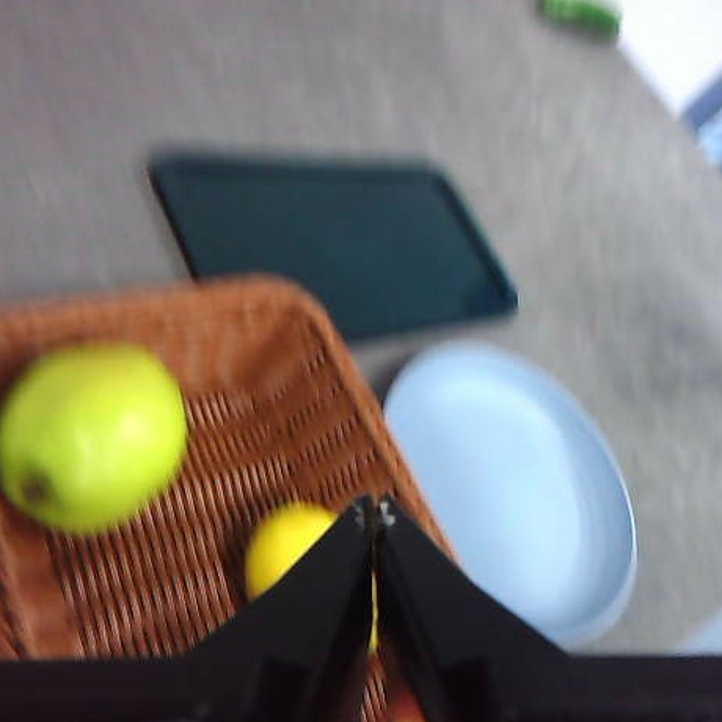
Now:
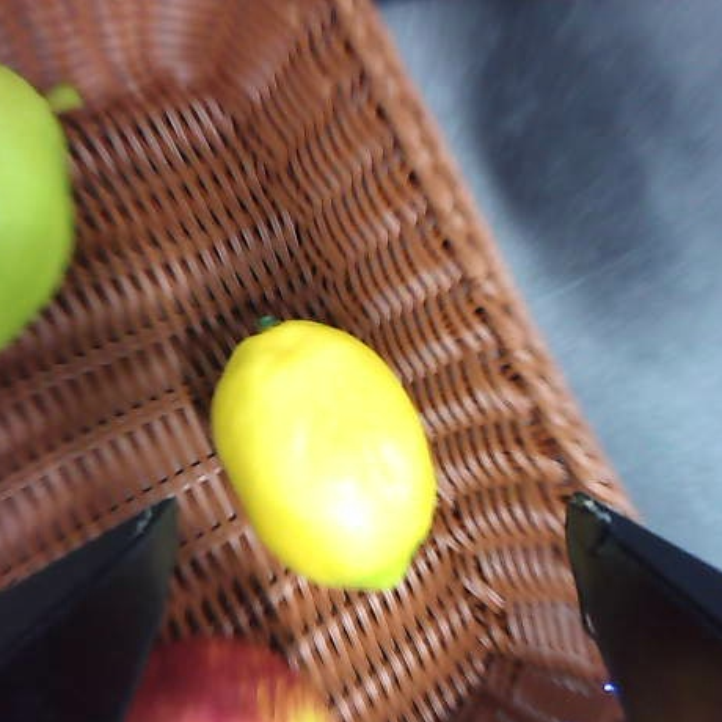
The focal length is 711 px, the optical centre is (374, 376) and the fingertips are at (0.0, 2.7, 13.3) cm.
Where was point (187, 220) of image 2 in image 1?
[227, 459]
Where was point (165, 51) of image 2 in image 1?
[222, 368]
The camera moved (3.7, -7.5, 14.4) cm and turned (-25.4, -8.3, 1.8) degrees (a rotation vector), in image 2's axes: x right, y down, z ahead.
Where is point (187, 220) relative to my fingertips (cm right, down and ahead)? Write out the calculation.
Same point in image 1: (227, 459)
Lens distortion: small
Corrected for the turn = (227, 459) rotated by (25.4, 8.3, -1.8) degrees = (327, 139)
Disparity in x = 327 - 187 = 140 px
Pixels from centre = 327 - 374 = -47 px
Depth = (focal length * move right - pixels from centre * move ahead) / disparity = (711 * 3.7 - (-47) * 14.4) / 140 = (2630.7 - (-676.8)) / 140 = 3307.5 / 140 = 23.6 cm
Right of the camera = (x - centre x) * depth / focal length = (187 - 374) * 23.6 / 711 = -6.2 cm
Down from the camera = (y - centre y) * depth / focal length = (220 - 376) * 23.6 / 711 = -5.2 cm
From the fingertips = (right, down, depth) - fingertips = (-6.2, -5.2, 23.6) - (0.0, 2.7, 13.3) = (-6.2, -7.9, 10.3) cm
Between the fingers? no
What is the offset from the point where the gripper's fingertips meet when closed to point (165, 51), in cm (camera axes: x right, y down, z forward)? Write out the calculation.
Same point in image 1: (222, 368)
Lens distortion: small
Corrected for the turn = (222, 368) rotated by (25.4, 8.3, -1.8) degrees = (313, 36)
Disparity in x = 313 - 165 = 148 px
Pixels from centre = 313 - 374 = -61 px
Depth = (focal length * move right - pixels from centre * move ahead) / disparity = (711 * 3.7 - (-61) * 14.4) / 148 = (2630.7 - (-878.4)) / 148 = 3509.1 / 148 = 23.7 cm
Right of the camera = (x - centre x) * depth / focal length = (165 - 374) * 23.7 / 711 = -7.0 cm
Down from the camera = (y - centre y) * depth / focal length = (51 - 376) * 23.7 / 711 = -10.8 cm
From the fingertips = (right, down, depth) - fingertips = (-7.0, -10.8, 23.7) - (0.0, 2.7, 13.3) = (-7.0, -13.5, 10.4) cm
Between the fingers? no
